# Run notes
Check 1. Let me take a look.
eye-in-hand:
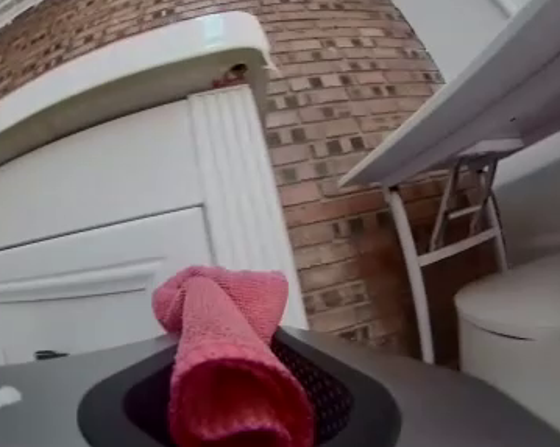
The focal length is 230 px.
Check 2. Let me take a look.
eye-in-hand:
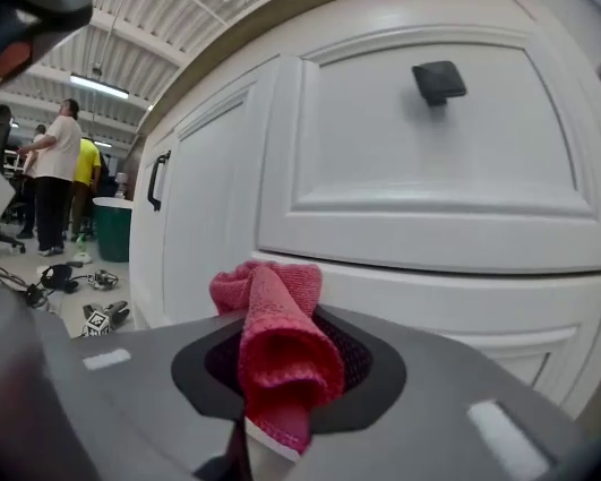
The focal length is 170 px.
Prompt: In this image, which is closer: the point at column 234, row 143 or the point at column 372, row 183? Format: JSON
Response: {"answer": "point at column 372, row 183"}

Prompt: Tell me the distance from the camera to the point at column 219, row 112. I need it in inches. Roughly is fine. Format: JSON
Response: {"answer_in": 8}

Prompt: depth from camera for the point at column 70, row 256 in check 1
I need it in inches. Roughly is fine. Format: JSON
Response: {"answer_in": 6}

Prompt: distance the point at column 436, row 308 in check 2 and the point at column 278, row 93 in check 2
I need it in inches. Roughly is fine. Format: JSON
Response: {"answer_in": 9}

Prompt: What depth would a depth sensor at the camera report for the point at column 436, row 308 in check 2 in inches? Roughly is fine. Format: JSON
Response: {"answer_in": 3}

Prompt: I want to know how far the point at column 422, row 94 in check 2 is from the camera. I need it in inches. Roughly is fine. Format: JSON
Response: {"answer_in": 3}

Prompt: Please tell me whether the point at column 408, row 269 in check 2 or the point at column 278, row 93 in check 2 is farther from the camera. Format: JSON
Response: {"answer": "point at column 278, row 93 in check 2"}

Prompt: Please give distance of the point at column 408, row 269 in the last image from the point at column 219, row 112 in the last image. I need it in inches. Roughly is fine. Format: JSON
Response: {"answer_in": 12}

